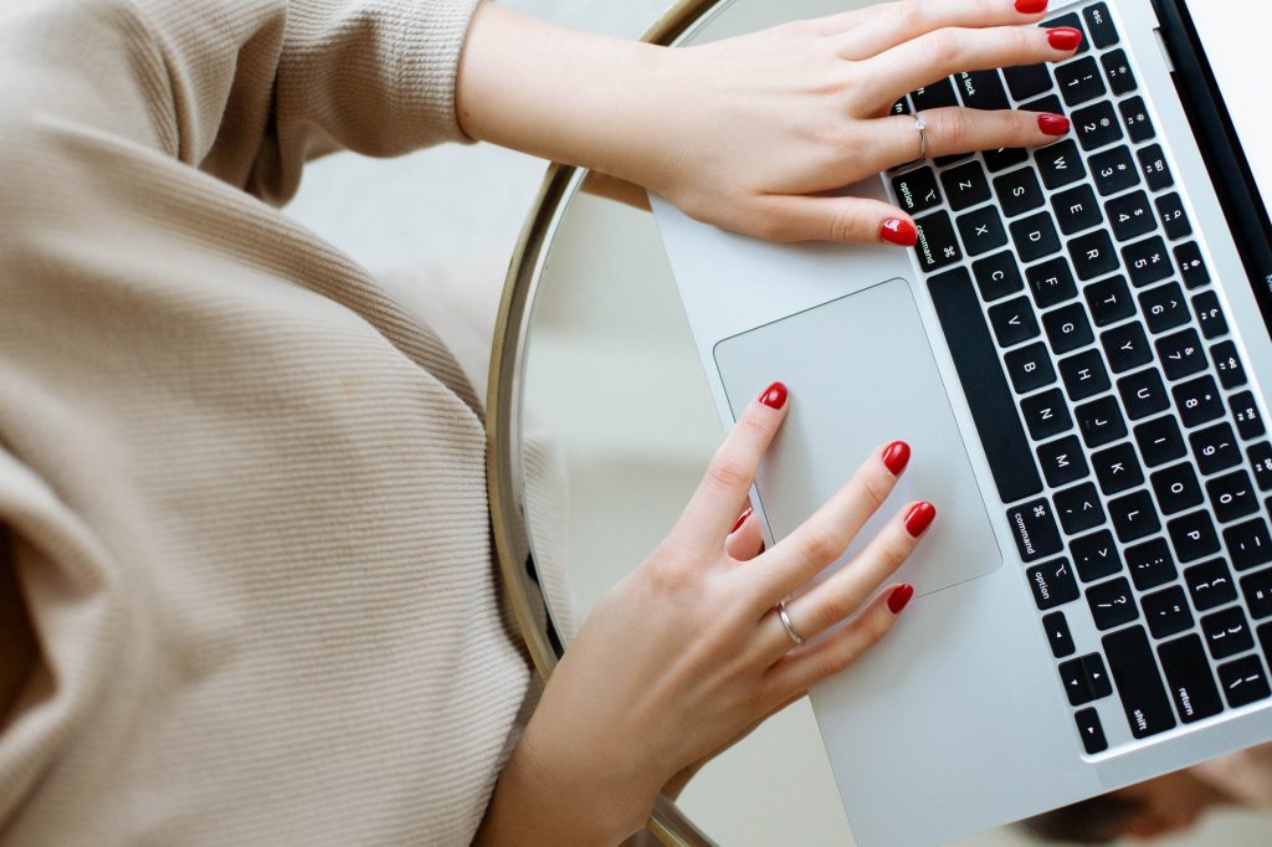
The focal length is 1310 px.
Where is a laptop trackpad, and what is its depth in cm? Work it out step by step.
Location: (857, 415)
Edge pixels: (784, 318), (976, 575)
Size in pixels = √((976 - 784)² + (575 - 318)²) = 321 px
True size ≈ 12.6 cm
Depth = focal length · true size / size in pixels = 1310 · 12.6 / 321 = 51.4 cm
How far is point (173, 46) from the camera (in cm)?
51.1
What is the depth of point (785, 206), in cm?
52.0
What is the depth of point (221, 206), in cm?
51.1
